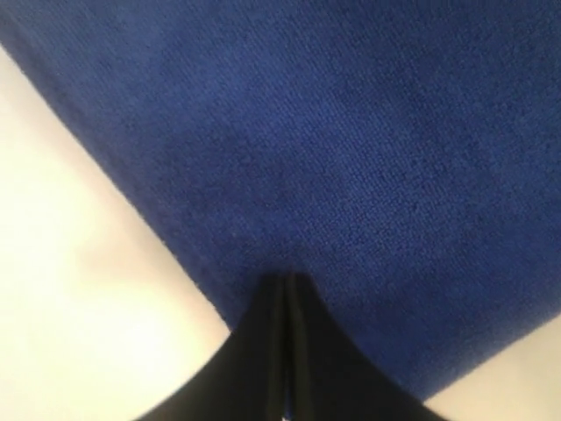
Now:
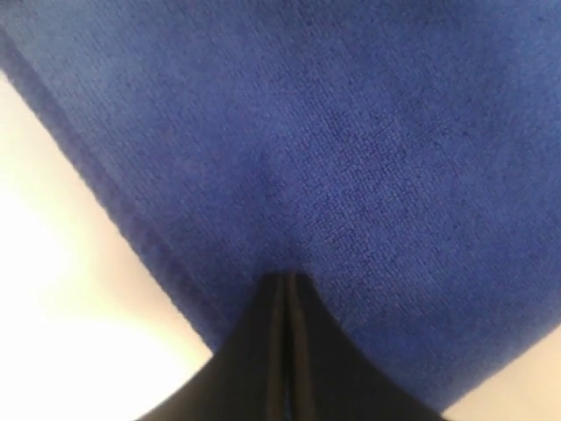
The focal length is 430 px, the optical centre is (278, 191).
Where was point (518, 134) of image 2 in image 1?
out of view
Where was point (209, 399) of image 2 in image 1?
on the gripper
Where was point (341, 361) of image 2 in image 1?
on the gripper
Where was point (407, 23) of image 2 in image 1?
out of view
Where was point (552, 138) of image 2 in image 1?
out of view
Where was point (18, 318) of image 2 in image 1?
out of view
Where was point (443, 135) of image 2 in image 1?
out of view
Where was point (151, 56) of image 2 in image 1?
out of view
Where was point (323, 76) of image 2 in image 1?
out of view
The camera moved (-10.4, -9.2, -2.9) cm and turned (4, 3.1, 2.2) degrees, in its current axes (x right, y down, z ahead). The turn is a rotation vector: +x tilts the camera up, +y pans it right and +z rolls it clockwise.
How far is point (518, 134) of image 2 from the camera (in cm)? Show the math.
Same point in image 1: out of view, so can't triangulate
Depth by eye ~ 13.0 cm
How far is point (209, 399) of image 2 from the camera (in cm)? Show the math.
Same point in image 1: it moves with the camera, so can't triangulate
Depth by eye ~ 6.4 cm
